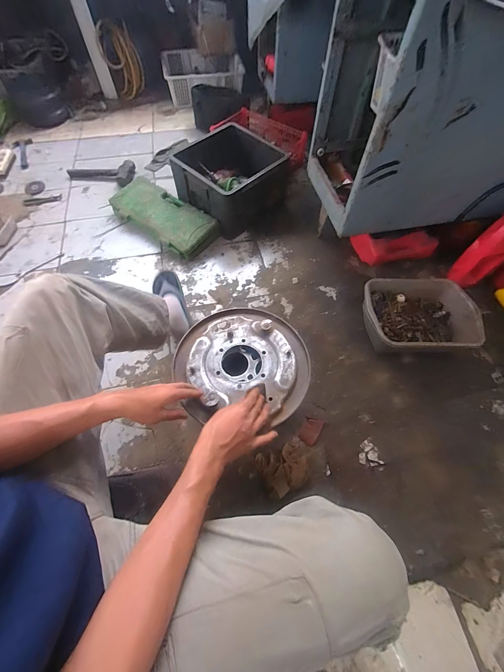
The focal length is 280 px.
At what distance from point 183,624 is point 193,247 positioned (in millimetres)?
1075

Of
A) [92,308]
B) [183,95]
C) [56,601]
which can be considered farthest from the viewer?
[183,95]

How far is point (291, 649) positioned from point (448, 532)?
652mm

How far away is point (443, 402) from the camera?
2.785 ft

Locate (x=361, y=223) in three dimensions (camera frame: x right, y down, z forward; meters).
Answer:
(0.362, -0.373, 0.910)

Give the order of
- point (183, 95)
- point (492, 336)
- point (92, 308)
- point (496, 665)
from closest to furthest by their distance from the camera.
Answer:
1. point (92, 308)
2. point (496, 665)
3. point (492, 336)
4. point (183, 95)

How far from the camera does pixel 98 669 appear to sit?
23.1 cm

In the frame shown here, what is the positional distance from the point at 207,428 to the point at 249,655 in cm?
24.8

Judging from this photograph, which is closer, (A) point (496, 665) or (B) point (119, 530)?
(B) point (119, 530)

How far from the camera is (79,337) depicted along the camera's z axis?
471mm

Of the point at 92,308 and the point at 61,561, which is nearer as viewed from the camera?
the point at 61,561

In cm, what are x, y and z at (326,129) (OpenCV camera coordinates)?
(27.3, -76.2, 101.6)

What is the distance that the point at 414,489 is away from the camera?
28.99 inches

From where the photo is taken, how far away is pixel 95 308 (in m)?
0.506

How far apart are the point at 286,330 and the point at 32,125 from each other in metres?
2.030

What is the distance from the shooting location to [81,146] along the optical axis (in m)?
1.573

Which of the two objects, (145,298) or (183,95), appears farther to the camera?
(183,95)

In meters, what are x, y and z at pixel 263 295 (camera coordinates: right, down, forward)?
(0.044, -0.157, 1.059)

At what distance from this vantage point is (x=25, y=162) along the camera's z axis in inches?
56.49

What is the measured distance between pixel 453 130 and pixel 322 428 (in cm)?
85.6

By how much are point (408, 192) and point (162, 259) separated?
90.2 cm

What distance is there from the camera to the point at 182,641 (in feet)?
0.890

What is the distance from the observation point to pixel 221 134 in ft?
3.919
